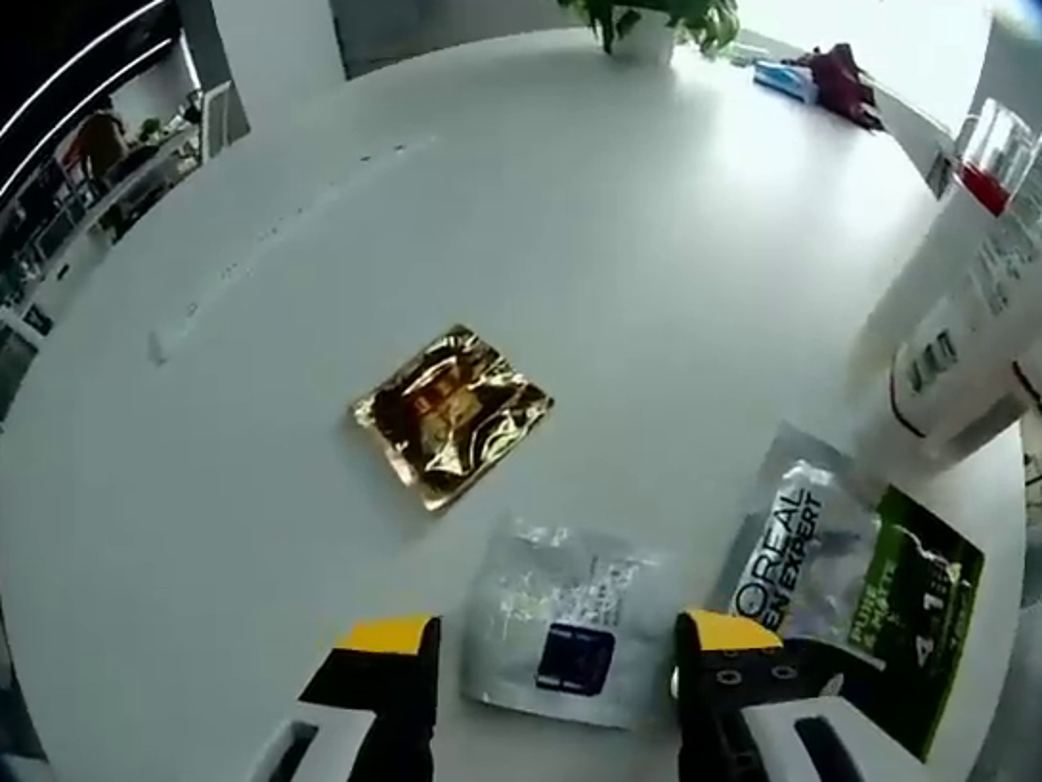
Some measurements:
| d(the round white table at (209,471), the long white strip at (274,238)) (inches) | 7.7 |
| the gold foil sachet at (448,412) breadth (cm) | 6.5 |
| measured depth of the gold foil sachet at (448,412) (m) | 0.158 |
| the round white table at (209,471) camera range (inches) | 5.9 |
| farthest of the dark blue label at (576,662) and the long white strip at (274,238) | long white strip |
